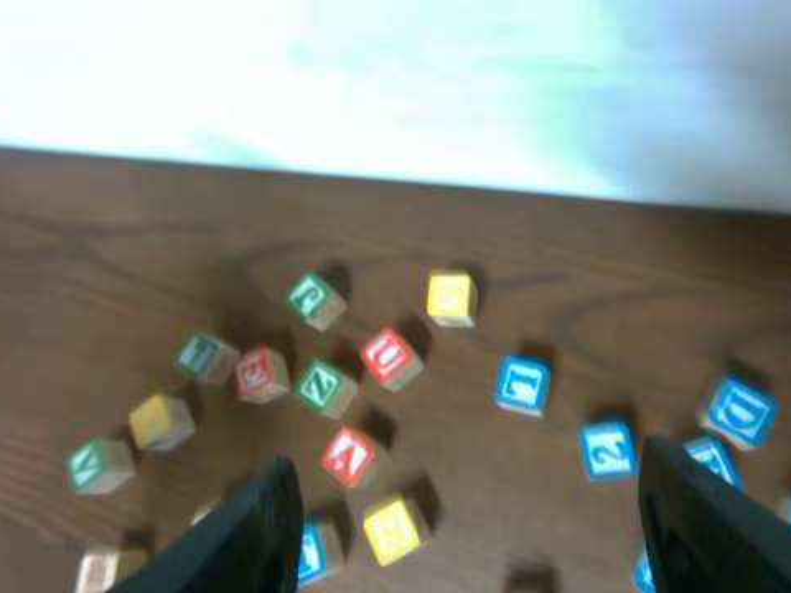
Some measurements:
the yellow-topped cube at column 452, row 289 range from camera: 38.7 cm
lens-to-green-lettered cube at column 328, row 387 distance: 38.5 cm
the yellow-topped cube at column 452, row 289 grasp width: 3.5 cm
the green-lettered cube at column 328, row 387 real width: 4.0 cm
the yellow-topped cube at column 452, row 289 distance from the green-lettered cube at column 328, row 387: 11.4 cm
